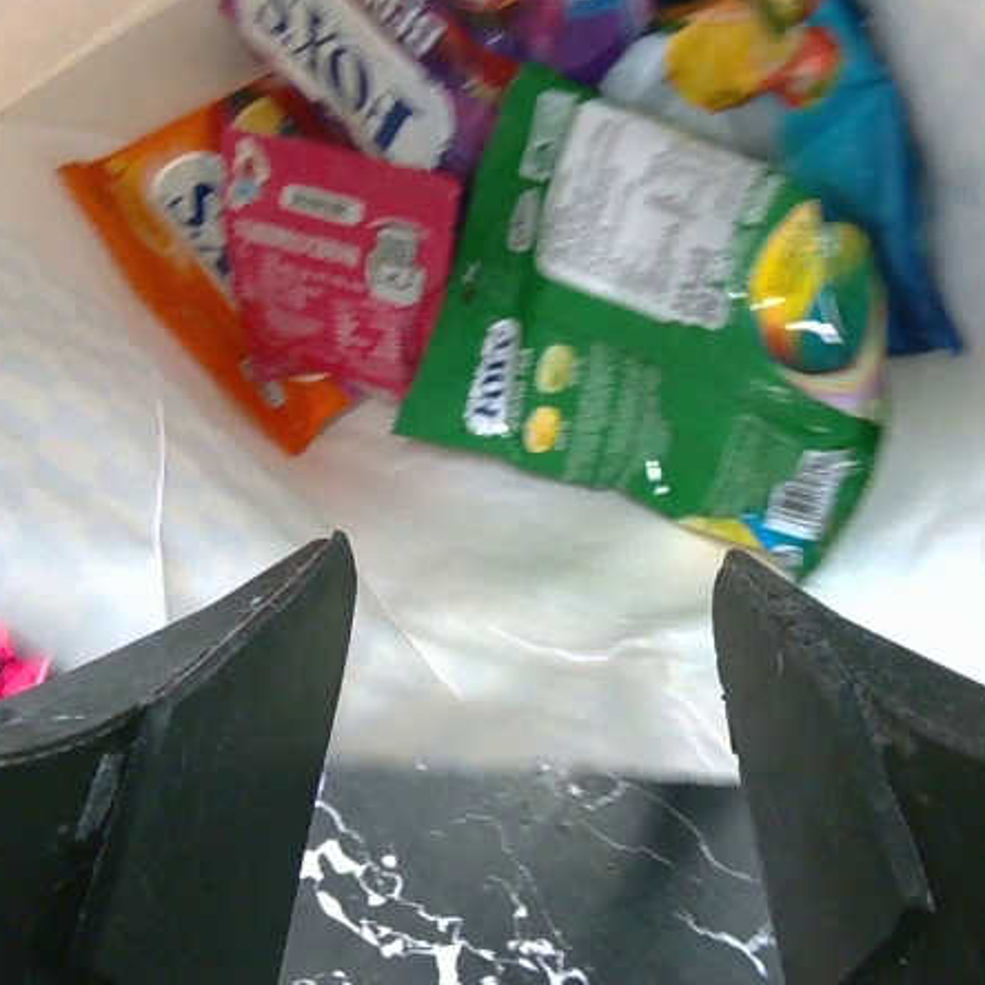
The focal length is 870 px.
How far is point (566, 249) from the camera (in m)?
0.29
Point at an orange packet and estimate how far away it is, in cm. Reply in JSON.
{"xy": [151, 196], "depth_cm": 33.8}
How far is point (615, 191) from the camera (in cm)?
28.2
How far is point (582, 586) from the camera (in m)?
0.33
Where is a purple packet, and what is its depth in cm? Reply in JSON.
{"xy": [340, 7], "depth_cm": 28.5}
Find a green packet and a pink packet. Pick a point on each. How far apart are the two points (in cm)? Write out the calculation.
Green packet: at (659, 329), depth ~ 28.4 cm
Pink packet: at (340, 231), depth ~ 30.2 cm
Gap in the image plane ~ 11.4 cm
Depth gap = 30.2 - 28.4 = 1.8 cm
Distance = sqrt(gap in the image plane**2 + depth gap**2) = sqrt(11.4**2 + 1.8**2) = 11.5 cm
